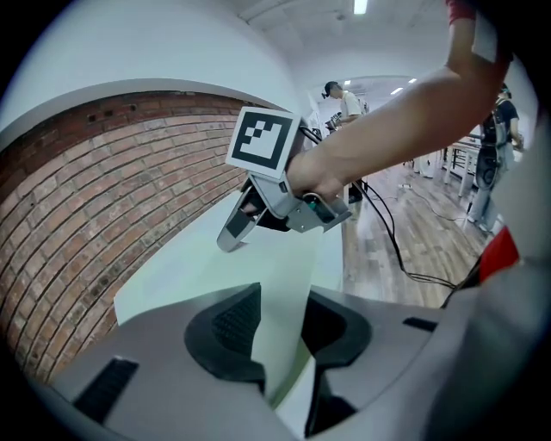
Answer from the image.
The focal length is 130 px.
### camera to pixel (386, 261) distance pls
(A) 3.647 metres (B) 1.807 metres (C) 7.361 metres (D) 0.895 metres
D

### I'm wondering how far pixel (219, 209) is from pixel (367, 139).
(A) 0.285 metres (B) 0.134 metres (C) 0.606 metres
C

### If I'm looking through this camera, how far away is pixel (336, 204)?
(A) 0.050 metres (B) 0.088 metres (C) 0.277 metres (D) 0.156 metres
D

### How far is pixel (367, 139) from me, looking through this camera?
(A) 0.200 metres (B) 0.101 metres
B

